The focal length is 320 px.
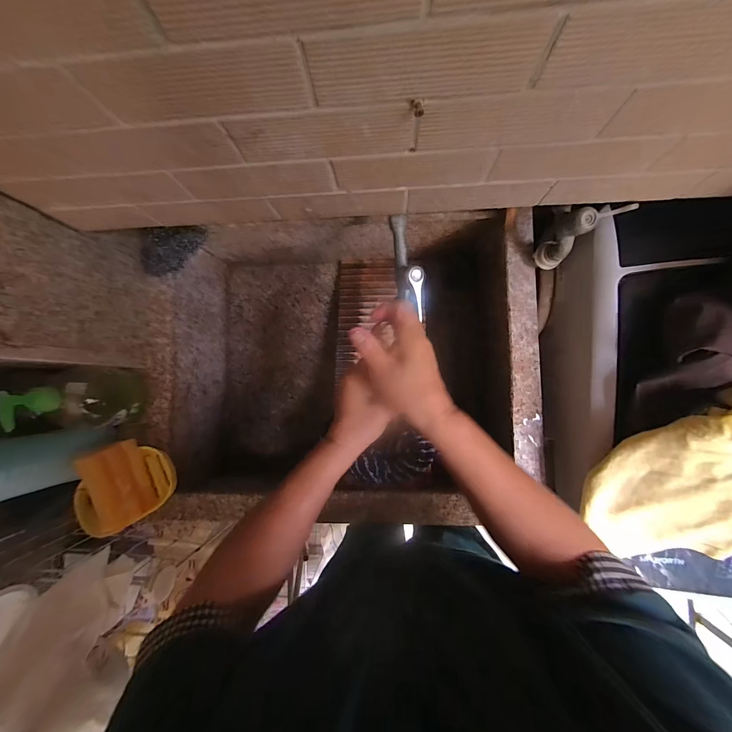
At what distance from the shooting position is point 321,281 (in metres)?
0.724

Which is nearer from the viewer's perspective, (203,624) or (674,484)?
(203,624)

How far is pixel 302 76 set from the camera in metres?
0.209

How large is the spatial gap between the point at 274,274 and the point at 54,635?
0.646 metres

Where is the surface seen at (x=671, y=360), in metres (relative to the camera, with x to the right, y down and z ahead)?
(0.329, -0.006, 0.340)

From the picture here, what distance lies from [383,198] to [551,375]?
1.173 feet

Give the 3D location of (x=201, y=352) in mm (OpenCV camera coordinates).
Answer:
(-323, -27, 622)

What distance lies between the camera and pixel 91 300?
1.370ft

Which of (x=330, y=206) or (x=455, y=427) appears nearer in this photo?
(x=455, y=427)

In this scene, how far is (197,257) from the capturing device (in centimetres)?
61.1

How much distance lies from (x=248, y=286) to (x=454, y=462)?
626mm

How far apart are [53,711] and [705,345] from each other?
709 mm

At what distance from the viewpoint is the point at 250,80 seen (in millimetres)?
213

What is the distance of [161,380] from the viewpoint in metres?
0.498

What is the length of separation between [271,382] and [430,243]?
17.58 inches

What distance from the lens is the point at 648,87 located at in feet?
0.732

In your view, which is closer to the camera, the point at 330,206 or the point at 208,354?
the point at 330,206

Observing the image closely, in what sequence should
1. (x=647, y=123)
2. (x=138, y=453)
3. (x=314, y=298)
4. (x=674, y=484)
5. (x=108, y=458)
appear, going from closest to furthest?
(x=647, y=123) → (x=674, y=484) → (x=108, y=458) → (x=138, y=453) → (x=314, y=298)

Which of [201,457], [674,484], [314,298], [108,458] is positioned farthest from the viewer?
[314,298]

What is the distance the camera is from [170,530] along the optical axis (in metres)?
0.558

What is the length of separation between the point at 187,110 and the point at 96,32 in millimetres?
58

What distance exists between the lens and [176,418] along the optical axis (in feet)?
1.740

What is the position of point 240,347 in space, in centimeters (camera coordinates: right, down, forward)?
(-28.9, -4.4, 73.2)
